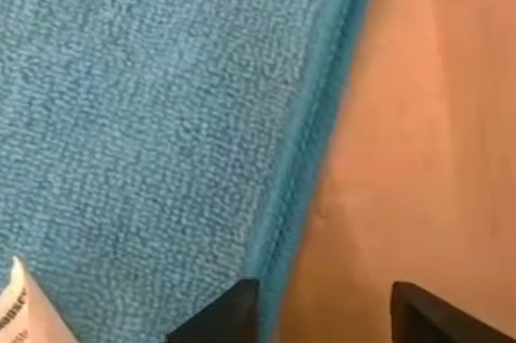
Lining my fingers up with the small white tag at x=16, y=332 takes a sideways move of 0.065 m left.
